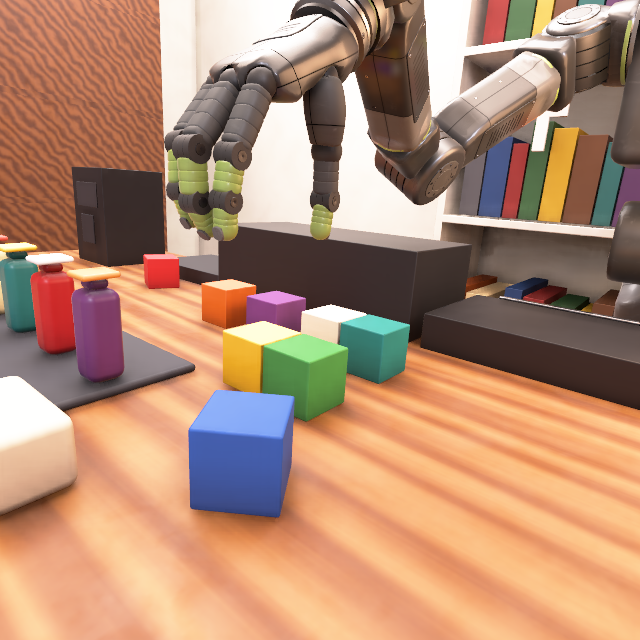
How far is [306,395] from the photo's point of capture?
39.6 cm

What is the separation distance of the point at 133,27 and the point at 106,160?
588 mm

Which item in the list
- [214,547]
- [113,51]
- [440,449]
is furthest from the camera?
[113,51]

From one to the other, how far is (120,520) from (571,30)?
2.666ft

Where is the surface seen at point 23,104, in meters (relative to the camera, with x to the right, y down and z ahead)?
(-1.140, -0.828, 1.732)

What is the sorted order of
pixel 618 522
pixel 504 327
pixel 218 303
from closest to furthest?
1. pixel 618 522
2. pixel 504 327
3. pixel 218 303

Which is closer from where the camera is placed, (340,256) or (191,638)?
(191,638)

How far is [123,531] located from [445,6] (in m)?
2.36

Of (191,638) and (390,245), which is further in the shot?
(390,245)

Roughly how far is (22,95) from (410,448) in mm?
2056

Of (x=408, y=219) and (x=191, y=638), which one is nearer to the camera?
(x=191, y=638)

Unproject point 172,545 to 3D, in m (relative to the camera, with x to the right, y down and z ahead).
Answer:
(-0.084, 0.129, 0.258)

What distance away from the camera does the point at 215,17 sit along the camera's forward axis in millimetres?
2874

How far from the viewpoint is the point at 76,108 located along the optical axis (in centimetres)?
187.5

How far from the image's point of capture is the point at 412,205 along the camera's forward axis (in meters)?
2.23

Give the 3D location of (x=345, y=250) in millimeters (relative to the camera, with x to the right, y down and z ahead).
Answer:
(38, -104, 672)

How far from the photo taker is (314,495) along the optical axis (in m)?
0.31

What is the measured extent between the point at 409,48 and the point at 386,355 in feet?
0.96

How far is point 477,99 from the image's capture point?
0.62m

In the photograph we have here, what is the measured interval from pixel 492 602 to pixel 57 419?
27.4 centimetres

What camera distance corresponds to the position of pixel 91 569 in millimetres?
239

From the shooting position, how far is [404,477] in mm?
333

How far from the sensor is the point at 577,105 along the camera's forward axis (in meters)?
1.40
